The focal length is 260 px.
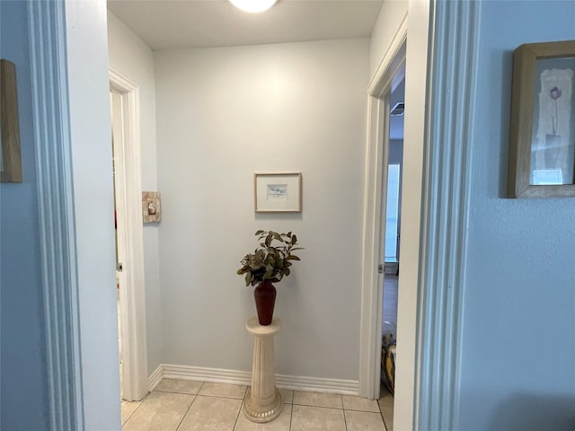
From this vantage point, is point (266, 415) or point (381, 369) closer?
point (266, 415)

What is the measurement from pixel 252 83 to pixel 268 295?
1406 millimetres

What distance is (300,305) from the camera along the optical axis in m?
1.82

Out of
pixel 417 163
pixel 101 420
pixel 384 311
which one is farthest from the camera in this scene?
pixel 384 311

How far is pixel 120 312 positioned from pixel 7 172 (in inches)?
53.2

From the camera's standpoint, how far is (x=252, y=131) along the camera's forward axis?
176 centimetres

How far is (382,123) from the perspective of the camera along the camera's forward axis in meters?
1.64

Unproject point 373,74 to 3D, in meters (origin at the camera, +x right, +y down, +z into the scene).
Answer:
(0.52, -0.86, 1.55)

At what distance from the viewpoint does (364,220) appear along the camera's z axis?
1.72 metres

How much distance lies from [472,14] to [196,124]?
1.63 m

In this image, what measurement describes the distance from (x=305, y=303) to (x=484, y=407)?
4.11ft

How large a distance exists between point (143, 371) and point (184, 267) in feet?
2.46

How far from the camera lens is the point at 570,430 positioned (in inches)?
23.9

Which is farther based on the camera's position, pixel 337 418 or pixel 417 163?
pixel 337 418

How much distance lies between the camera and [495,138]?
573 millimetres

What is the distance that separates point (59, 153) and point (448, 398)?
116 cm

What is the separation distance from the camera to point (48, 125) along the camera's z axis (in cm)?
65

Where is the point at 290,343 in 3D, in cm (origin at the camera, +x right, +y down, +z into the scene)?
(2, 93, 186)

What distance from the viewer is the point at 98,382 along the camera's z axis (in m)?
0.77

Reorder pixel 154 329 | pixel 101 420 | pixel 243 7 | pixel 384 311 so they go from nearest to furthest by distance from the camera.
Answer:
pixel 101 420
pixel 243 7
pixel 154 329
pixel 384 311

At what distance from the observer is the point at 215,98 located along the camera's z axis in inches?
69.8

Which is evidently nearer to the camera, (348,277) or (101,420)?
(101,420)

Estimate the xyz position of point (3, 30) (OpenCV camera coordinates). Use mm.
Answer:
(-742, -484, 669)
